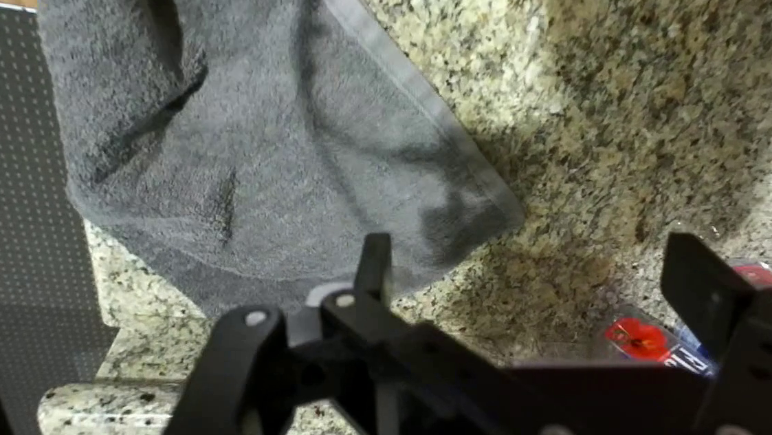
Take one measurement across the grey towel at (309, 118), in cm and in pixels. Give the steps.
Actual span ≈ 25.9 cm
Edges: (61, 140), (447, 106)
Span in pixels = √((447 − 61)² + (140 − 106)²) = 387 px
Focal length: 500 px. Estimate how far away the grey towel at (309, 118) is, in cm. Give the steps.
Distance = focal length × actual span / span in pixels = 500 × 25.9 / 387 = 33.5 cm
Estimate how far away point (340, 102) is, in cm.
37.1
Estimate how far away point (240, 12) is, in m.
0.338
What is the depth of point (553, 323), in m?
0.567
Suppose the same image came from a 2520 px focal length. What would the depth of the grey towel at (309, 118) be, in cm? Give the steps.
Distance = focal length × actual span / span in pixels = 2520 × 25.9 / 387 = 168.7 cm
